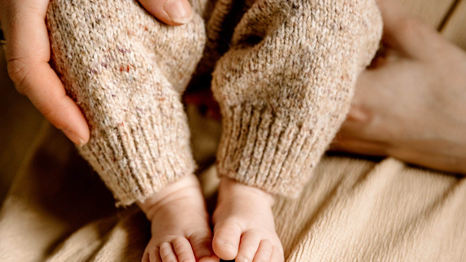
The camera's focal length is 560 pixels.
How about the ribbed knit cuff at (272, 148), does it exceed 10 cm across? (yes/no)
no
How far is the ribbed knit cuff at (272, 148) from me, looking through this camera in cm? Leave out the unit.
28.4
